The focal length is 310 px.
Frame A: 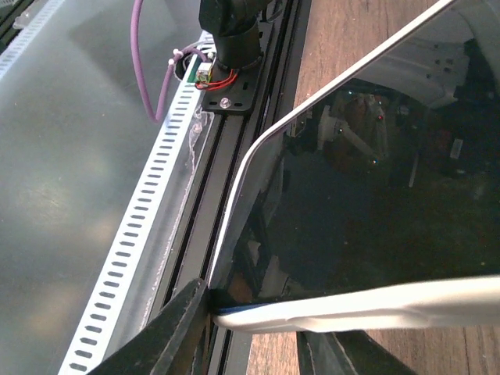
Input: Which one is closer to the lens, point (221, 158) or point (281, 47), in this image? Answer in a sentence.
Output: Point (221, 158) is nearer the lens.
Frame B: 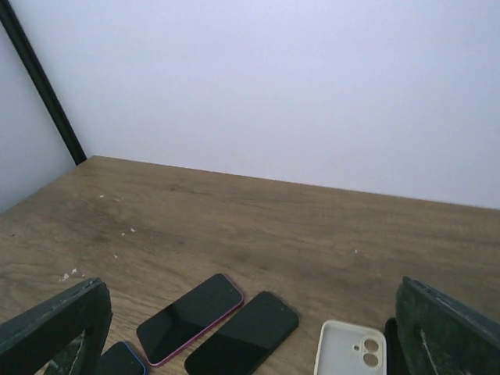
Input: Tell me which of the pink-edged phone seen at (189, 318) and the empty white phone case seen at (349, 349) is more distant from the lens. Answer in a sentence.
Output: The pink-edged phone, it's more distant.
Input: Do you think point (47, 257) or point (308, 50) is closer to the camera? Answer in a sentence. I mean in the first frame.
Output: Point (47, 257) is nearer the lens.
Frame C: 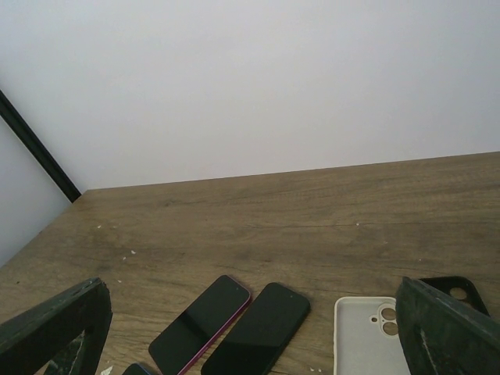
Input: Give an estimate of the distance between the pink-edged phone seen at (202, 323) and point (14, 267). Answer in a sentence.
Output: They're about 56.6 centimeters apart.
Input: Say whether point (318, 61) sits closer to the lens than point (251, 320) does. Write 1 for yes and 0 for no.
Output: 0
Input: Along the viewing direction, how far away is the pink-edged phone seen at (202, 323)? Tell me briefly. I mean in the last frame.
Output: Estimated at 40.8 centimeters.
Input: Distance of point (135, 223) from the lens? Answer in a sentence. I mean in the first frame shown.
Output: I'd estimate 34.9 centimeters.
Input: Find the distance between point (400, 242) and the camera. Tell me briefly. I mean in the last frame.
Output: Approximately 42.2 centimeters.
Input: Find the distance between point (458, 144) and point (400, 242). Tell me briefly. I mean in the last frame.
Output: Roughly 23.2 centimeters.
